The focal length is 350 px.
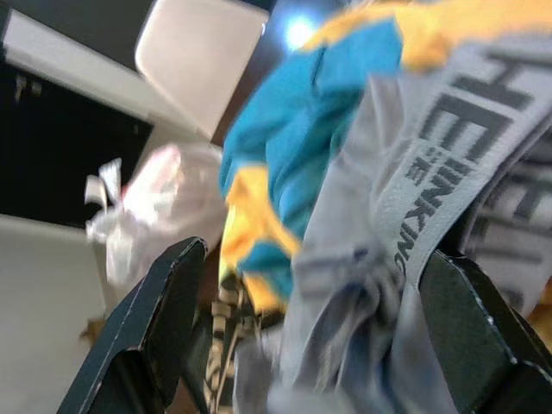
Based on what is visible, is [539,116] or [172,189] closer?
[539,116]

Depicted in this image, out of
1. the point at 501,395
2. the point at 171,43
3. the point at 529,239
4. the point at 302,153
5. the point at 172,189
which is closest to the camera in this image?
the point at 501,395

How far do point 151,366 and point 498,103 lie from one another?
0.365 ft

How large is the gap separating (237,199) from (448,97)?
0.622 feet

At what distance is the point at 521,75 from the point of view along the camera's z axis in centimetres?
9.8

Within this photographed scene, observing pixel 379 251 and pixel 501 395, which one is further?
pixel 379 251

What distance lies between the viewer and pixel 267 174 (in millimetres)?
224

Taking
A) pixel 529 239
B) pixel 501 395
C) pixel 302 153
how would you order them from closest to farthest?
pixel 501 395 < pixel 529 239 < pixel 302 153

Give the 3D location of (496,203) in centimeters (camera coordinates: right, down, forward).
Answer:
(6.3, -0.1, 10.1)

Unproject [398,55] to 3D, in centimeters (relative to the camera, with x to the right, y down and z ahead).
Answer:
(6.2, -7.8, 18.2)

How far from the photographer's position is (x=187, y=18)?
2.971ft

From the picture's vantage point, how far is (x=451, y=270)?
0.279 ft

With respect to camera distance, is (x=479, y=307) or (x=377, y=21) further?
(x=377, y=21)

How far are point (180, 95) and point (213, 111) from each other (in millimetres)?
96

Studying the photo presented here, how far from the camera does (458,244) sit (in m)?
0.093

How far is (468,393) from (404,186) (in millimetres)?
54

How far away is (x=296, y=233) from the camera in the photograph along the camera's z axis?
0.634ft

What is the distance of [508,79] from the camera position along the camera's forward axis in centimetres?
10.0

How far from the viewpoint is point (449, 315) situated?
0.280 feet

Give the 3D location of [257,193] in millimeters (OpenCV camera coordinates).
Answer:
(-15, -9, 246)

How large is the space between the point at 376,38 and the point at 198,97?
0.813 metres

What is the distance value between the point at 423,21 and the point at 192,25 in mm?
871

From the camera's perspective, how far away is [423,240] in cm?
9.5
